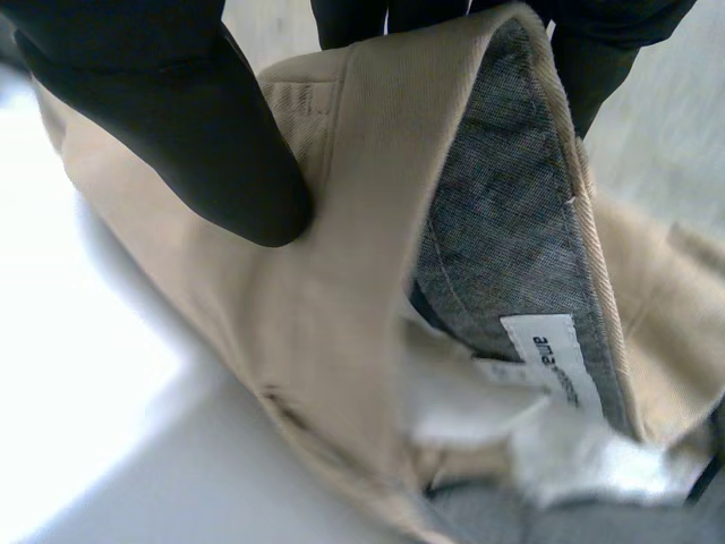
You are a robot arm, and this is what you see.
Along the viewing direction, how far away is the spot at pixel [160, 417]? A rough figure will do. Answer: 5 in, roughly.
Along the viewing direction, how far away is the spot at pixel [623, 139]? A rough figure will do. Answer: 19 in, roughly.
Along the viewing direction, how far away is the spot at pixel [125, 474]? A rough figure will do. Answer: 5 in, roughly.
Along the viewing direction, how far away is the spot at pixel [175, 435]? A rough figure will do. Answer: 5 in, roughly.
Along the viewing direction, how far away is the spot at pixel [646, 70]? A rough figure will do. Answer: 18 in, roughly.
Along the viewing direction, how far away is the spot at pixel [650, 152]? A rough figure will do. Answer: 19 in, roughly.
